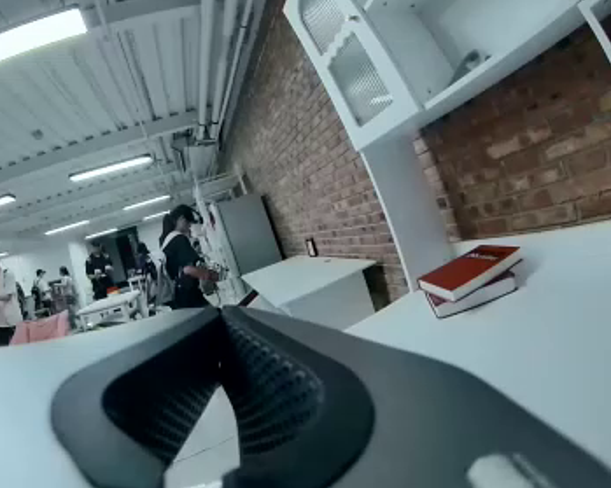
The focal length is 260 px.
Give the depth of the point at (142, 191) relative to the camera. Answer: 3443 millimeters.
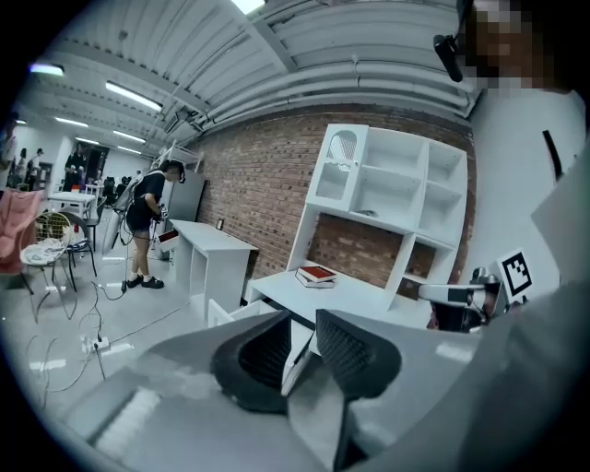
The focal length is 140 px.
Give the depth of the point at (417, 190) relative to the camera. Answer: 695 millimeters.
